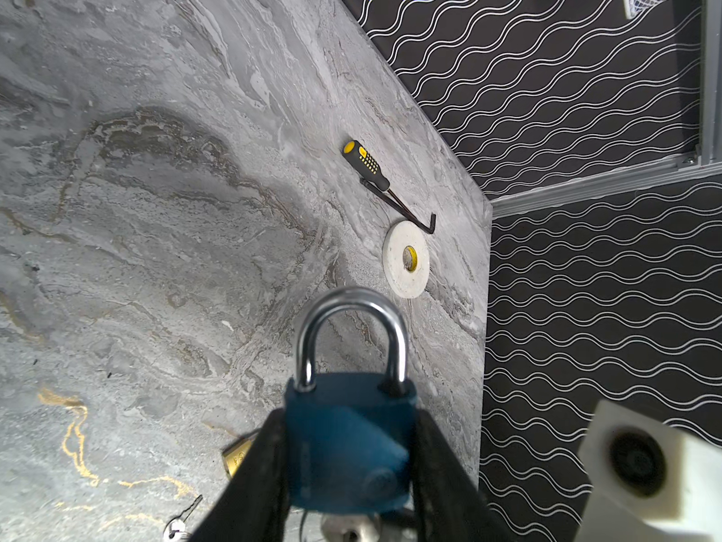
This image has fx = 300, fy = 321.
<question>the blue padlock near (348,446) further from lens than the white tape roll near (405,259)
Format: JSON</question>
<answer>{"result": false}</answer>
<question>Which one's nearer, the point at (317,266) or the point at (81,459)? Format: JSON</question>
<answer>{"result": "point at (81,459)"}</answer>
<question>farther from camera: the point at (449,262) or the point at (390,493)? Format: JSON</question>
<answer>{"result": "point at (449,262)"}</answer>
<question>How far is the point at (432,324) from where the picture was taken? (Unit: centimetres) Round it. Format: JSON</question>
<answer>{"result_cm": 55}</answer>
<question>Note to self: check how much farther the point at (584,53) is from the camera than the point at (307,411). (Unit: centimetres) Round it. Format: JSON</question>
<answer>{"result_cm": 40}</answer>
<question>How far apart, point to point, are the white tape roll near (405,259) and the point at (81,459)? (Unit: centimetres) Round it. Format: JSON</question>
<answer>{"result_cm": 42}</answer>
